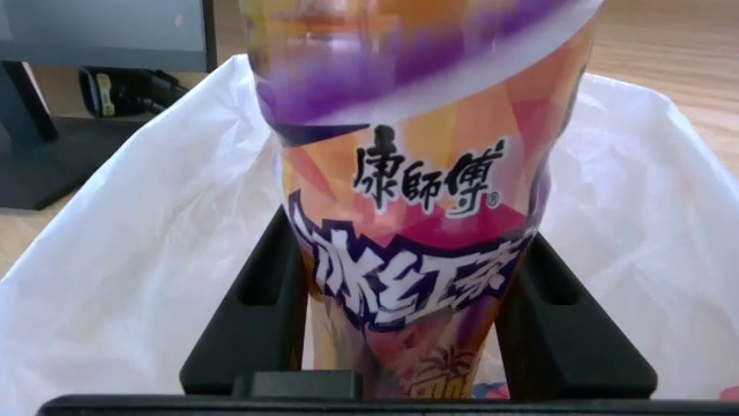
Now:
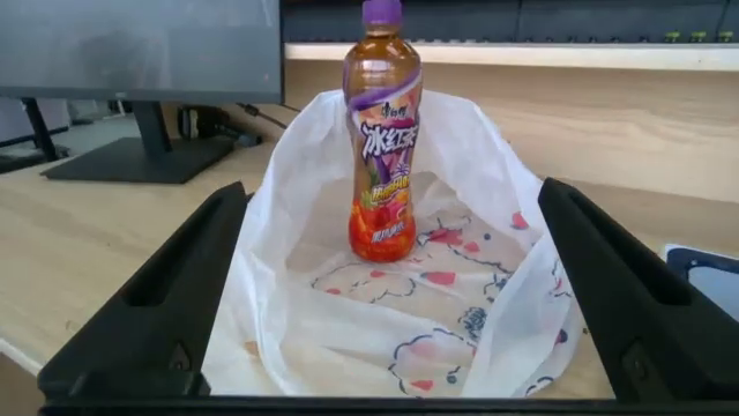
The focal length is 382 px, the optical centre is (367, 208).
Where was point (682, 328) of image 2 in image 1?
on the gripper
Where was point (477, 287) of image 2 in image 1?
out of view
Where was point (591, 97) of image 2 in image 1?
out of view
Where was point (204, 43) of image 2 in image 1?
out of view
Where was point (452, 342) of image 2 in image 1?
out of view
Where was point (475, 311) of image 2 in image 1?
out of view
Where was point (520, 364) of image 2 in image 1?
out of view
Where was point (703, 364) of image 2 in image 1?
on the gripper
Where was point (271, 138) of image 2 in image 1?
hidden
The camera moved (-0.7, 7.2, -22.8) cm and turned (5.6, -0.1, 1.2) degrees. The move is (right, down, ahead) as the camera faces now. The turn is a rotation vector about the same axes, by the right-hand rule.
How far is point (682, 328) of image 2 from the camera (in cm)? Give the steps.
Same point in image 1: it moves with the camera, so can't triangulate
Depth by eye ≈ 6.8 cm
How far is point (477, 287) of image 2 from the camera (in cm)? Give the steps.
Same point in image 1: out of view, so can't triangulate
Depth by eye ≈ 33.6 cm
